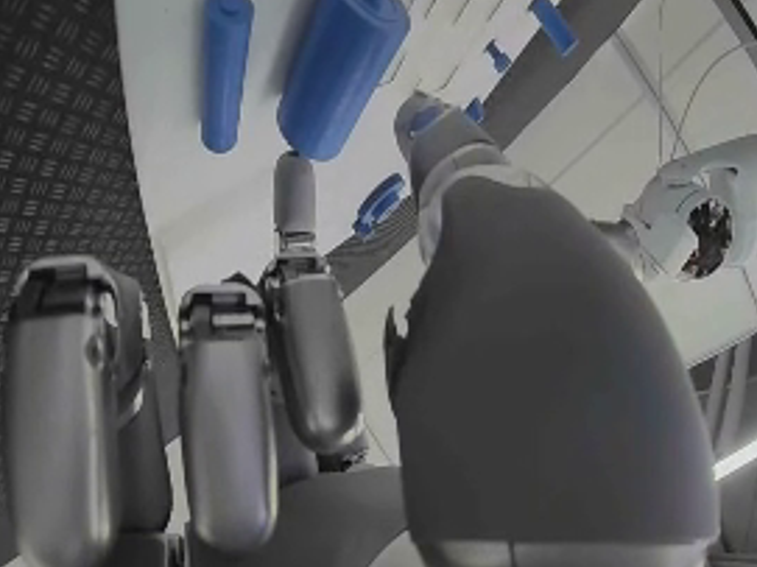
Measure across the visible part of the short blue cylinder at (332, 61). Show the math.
Real size: about 3.0 cm
Endpoints: (300, 49), (381, 80)
Size in pixels = sqrt((381 - 300)^2 + (80 - 49)^2) = 87 px
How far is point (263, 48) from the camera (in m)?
0.125
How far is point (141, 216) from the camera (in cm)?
14.9
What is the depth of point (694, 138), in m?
1.175
